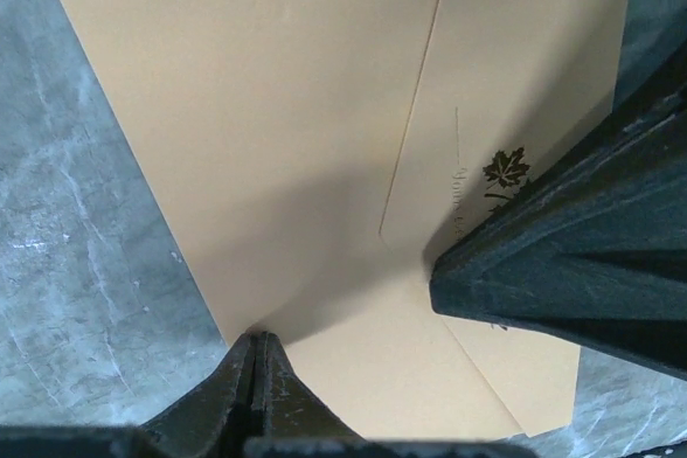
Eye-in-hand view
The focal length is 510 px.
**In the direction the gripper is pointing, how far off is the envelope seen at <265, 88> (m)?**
~0.019 meters

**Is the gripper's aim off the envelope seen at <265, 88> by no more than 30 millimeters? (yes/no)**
No

